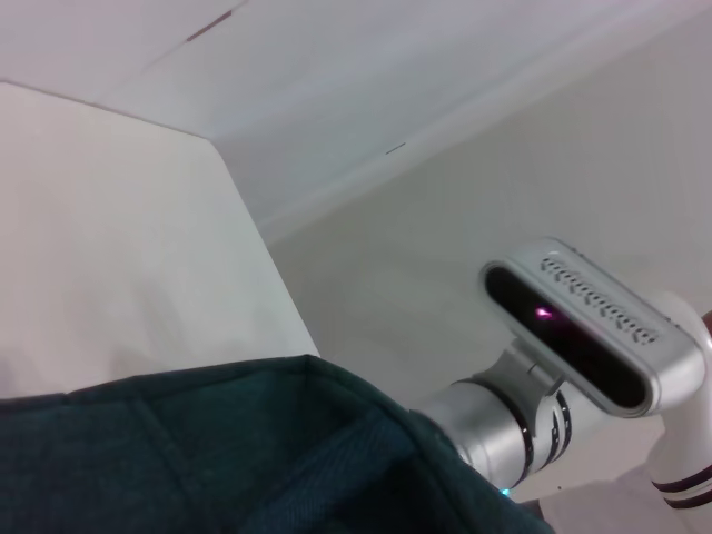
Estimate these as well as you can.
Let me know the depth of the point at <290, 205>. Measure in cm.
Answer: 135.7 cm
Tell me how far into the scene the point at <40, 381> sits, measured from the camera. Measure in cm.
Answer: 39.1 cm
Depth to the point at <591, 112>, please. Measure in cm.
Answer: 154.4 cm
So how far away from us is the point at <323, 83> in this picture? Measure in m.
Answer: 0.779 m
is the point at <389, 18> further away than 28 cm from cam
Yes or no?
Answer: yes
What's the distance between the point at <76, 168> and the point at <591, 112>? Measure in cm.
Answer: 130.4 cm
